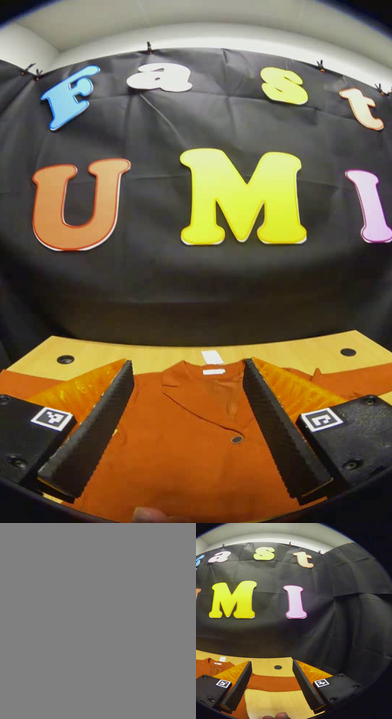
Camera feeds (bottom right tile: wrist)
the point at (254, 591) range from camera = 56.3 cm
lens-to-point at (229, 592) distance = 47.5 cm
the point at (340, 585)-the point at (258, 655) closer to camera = The point at (258, 655)
